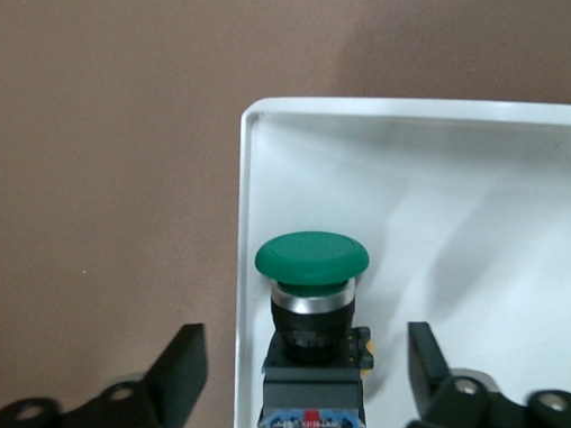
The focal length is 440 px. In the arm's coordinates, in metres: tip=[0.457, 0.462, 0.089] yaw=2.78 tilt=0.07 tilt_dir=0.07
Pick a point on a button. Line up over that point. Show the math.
Button: at (309, 317)
Where the gripper would land: (305, 337)
Offset right in the image ≈ 0.005 m
Offset up in the image ≈ 0.021 m
Image right, in the arm's axes = (cos(yaw), sin(yaw)) = (cos(2.78), sin(2.78)) = (-0.935, 0.354)
Image up, in the arm's axes = (-sin(yaw), cos(yaw)) = (-0.354, -0.935)
Move = offset right × image right + offset up × image up = 0.005 × (-0.935, 0.354) + 0.021 × (-0.354, -0.935) = (-0.012, -0.018) m
Goal = tip + move = (0.457, 0.462) + (-0.012, -0.018) = (0.445, 0.444) m
Distance to move = √((-0.012)² + (-0.018)²) = 0.022 m
Lined up before moving (within 0.02 m)? 0.022 ≥ 0.02, so no
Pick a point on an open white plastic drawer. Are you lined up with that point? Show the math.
Open white plastic drawer: at (511, 144)
Where the gripper would land: (305, 337)
Offset right in the image ≈ 0.072 m
Offset up in the image ≈ 0.072 m
Image right, in the arm's axes = (cos(yaw), sin(yaw)) = (cos(2.78), sin(2.78)) = (-0.935, 0.354)
Image up, in the arm's axes = (-sin(yaw), cos(yaw)) = (-0.354, -0.935)
Move = offset right × image right + offset up × image up = 0.072 × (-0.935, 0.354) + 0.072 × (-0.354, -0.935) = (-0.093, -0.042) m
Goal = tip + move = (0.457, 0.462) + (-0.093, -0.042) = (0.364, 0.420) m
Distance to move = √((-0.093)² + (-0.042)²) = 0.102 m
Lined up (within 0.02 m)? 0.102 ≥ 0.02, so no
